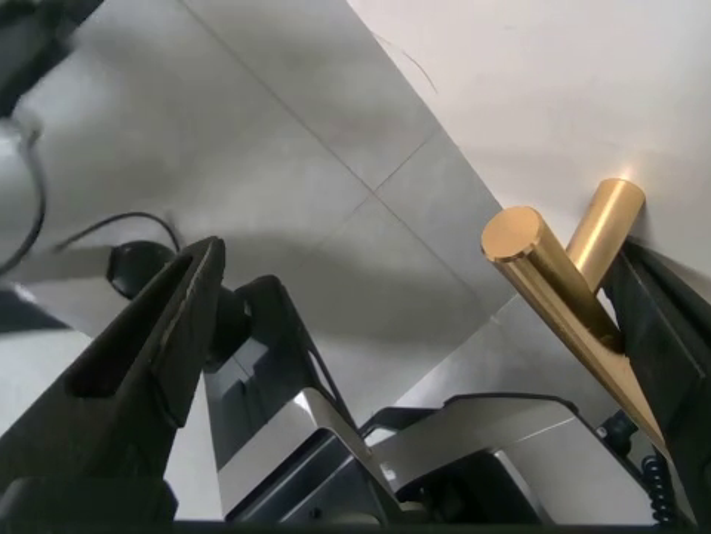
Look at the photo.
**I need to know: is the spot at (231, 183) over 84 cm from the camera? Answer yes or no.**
No.

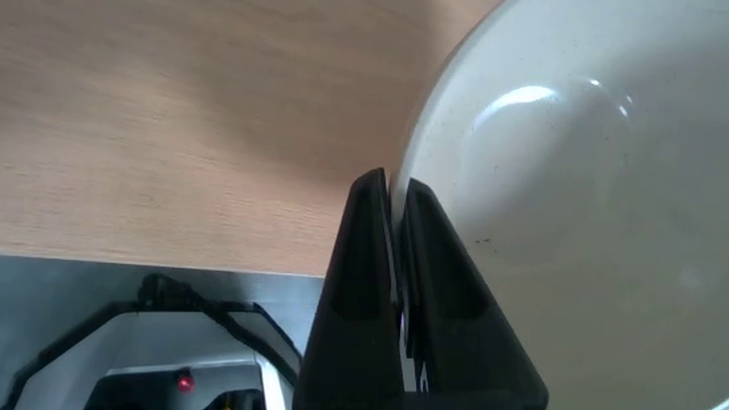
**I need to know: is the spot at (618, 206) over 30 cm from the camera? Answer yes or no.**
No.

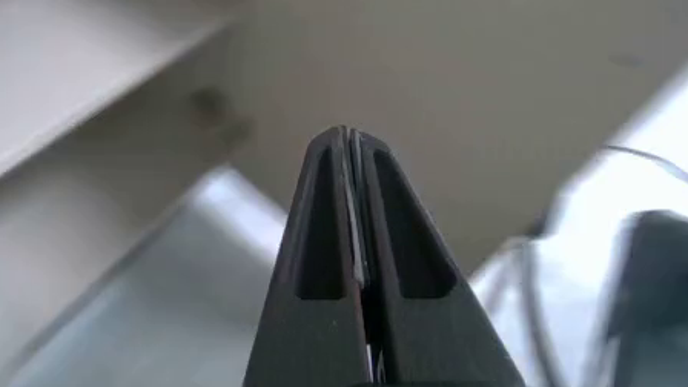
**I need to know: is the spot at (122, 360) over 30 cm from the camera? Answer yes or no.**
Yes.

